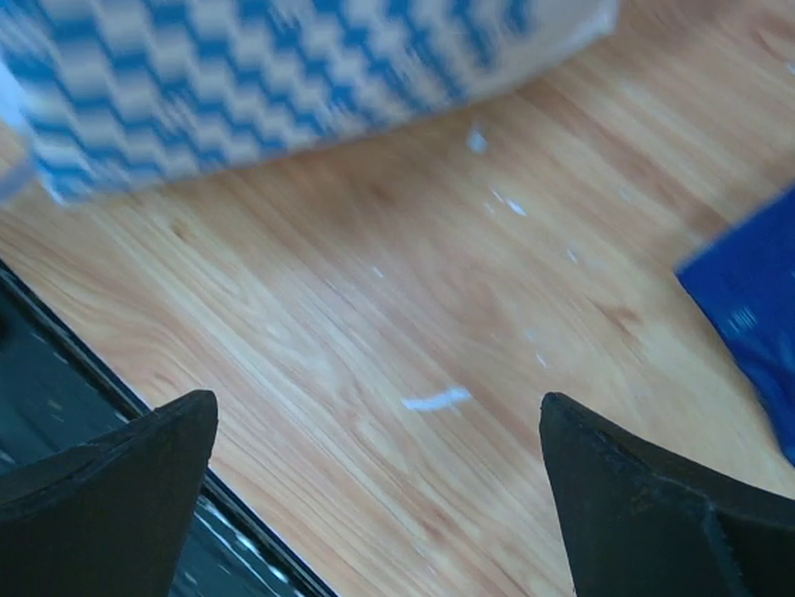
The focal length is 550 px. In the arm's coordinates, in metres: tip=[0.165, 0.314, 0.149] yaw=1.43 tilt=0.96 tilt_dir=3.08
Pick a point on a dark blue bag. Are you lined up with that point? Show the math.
Dark blue bag: at (775, 283)
Going straight down, the gripper lands at: (417, 397)
Gap right in the picture ~ 0.152 m
Gap up in the picture ~ 0.048 m
Picture right, in the arm's axes = (cos(yaw), sin(yaw)) = (cos(1.43), sin(1.43)) = (0.140, 0.990)
Picture up, in the arm's axes = (-sin(yaw), cos(yaw)) = (-0.990, 0.140)
Move = gap right * picture right + gap up * picture up = 0.152 * (0.140, 0.990) + 0.048 * (-0.990, 0.140) = (-0.026, 0.157) m
Goal = tip + move = (0.165, 0.314) + (-0.026, 0.157) = (0.139, 0.471) m
Length of the move = sqrt((-0.026)**2 + 0.157**2) = 0.159 m
Lined up (within 0.02 m)? 0.159 >= 0.02, so no
